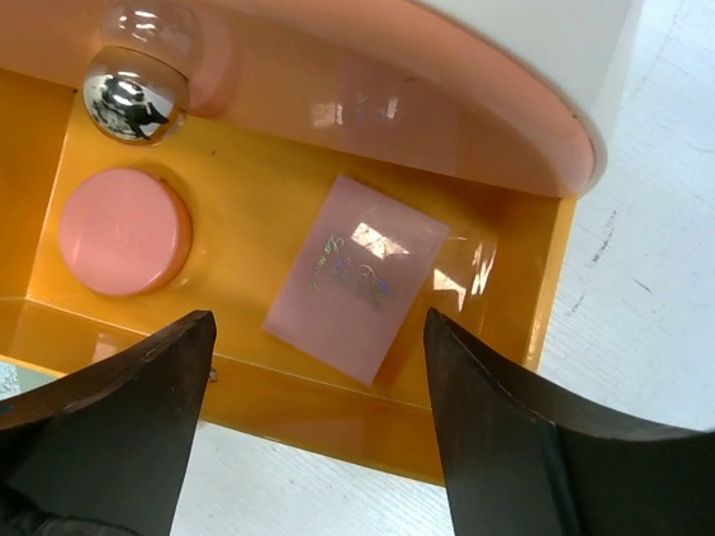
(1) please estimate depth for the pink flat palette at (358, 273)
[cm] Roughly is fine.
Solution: The depth is 20 cm.
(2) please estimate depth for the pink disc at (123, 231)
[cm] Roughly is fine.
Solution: The depth is 21 cm.
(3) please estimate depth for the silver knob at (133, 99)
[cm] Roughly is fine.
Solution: The depth is 11 cm.
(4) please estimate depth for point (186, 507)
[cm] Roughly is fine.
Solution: The depth is 32 cm.
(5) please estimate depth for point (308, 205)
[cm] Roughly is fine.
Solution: The depth is 22 cm.
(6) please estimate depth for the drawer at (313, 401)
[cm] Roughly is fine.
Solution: The depth is 19 cm.
